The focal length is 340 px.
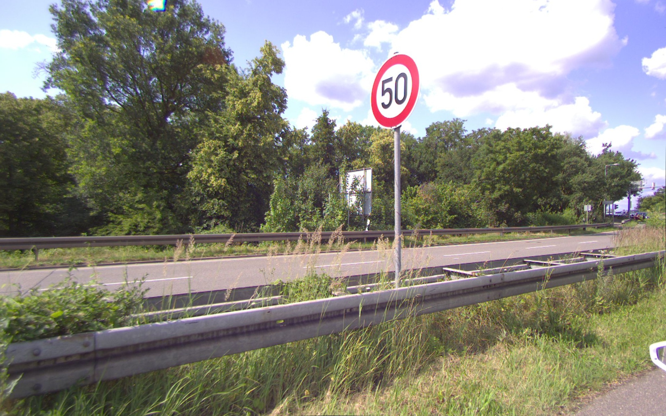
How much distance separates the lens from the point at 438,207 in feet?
83.2

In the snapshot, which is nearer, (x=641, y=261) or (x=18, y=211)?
(x=641, y=261)

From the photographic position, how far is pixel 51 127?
89.1 feet

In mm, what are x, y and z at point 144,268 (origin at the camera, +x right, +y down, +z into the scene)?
(-5104, 1479, 9125)

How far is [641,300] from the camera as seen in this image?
559cm

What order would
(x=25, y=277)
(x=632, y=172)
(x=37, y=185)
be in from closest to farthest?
(x=25, y=277) → (x=37, y=185) → (x=632, y=172)

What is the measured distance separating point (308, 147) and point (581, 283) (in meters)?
40.8

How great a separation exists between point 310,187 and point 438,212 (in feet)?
38.8

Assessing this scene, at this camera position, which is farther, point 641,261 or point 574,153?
point 574,153

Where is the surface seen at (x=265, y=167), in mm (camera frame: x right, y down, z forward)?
(-4216, -2502, 20653)

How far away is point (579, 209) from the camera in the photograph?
123ft

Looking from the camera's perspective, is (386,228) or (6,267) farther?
(386,228)

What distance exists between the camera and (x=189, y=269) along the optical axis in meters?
8.86

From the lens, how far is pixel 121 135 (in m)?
21.6

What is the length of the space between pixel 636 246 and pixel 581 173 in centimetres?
3874

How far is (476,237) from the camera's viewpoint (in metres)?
20.7

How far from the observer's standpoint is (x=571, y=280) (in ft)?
17.3

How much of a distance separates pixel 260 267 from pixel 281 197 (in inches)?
376

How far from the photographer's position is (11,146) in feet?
67.8

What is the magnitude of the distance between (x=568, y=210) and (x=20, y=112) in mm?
48003

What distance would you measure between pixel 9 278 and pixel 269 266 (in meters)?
5.66

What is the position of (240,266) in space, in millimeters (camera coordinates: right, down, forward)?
(-2601, 1470, 9370)

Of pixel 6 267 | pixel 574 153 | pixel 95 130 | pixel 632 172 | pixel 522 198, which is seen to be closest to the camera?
pixel 6 267
